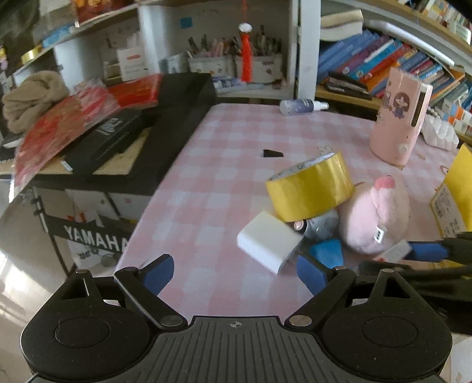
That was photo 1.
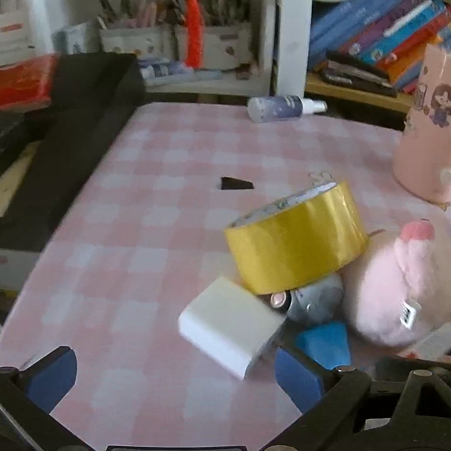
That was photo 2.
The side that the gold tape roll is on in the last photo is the right.
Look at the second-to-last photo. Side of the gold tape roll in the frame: right.
